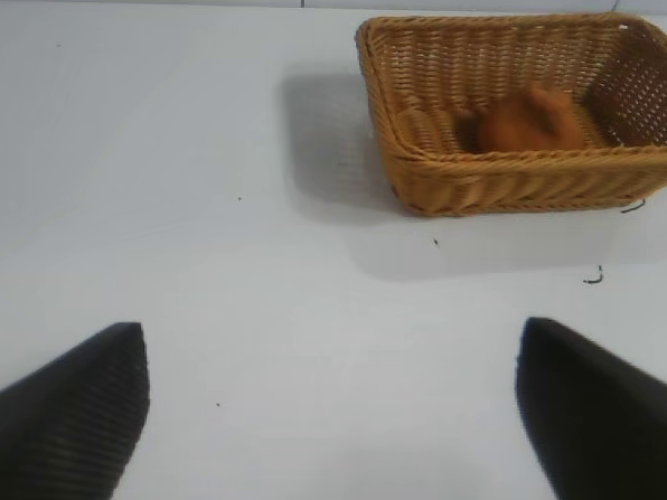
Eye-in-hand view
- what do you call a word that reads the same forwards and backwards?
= a palindrome
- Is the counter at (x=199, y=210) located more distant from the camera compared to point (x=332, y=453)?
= Yes
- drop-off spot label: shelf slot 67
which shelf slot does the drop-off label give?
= the label says shelf slot 67.
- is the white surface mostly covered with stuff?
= no, it's mostly bare
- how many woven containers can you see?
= just one
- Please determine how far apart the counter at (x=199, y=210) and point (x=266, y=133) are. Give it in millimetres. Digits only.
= 110
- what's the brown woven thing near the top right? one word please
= basket
